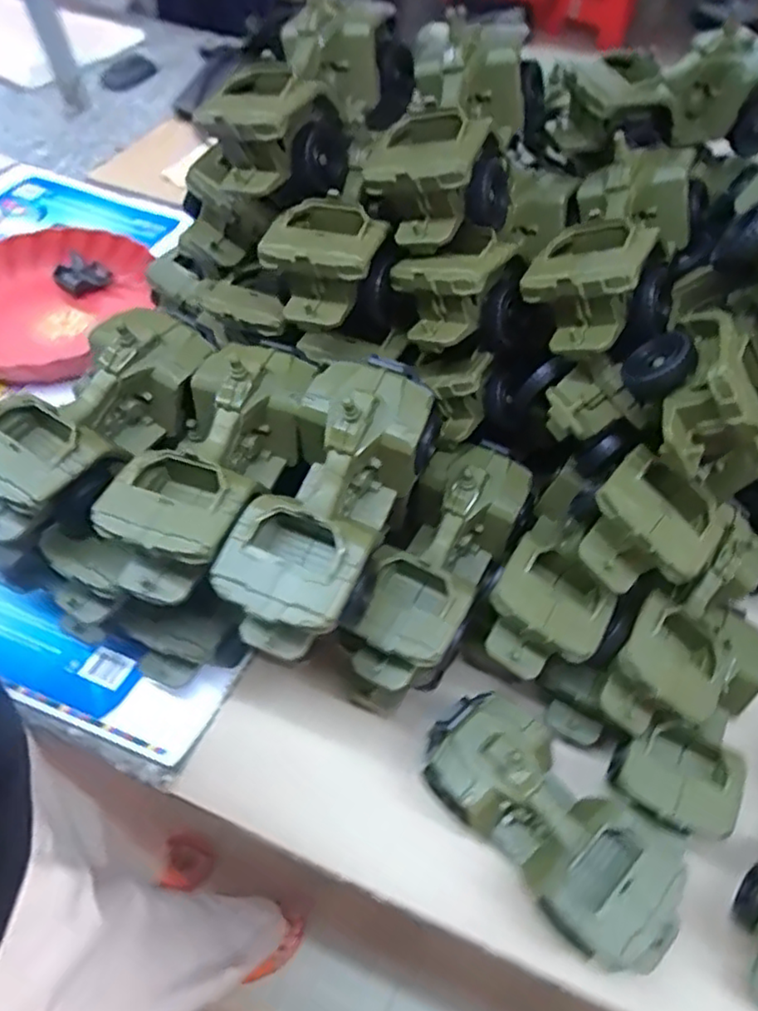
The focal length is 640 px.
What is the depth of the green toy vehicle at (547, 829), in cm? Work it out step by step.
Edges: (436, 723), (676, 937)
True span ≈ 22.1 cm
Span in the image = √((676 - 436)² + (937 - 723)²) = 322 px
Depth = focal length × true span / span in the image = 640 × 22.1 / 322 = 43.9 cm
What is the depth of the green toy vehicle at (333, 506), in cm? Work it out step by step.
Edges: (400, 371), (250, 646)
True span ≈ 19.4 cm
Span in the image = √((400 - 250)² + (646 - 371)²) = 313 px
Depth = focal length × true span / span in the image = 640 × 19.4 / 313 = 39.7 cm
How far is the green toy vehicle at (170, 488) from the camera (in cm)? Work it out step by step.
Edges: (305, 361), (100, 595)
True span ≈ 20.5 cm
Span in the image = √((305 - 100)² + (595 - 361)²) = 311 px
Depth = focal length × true span / span in the image = 640 × 20.5 / 311 = 42.2 cm
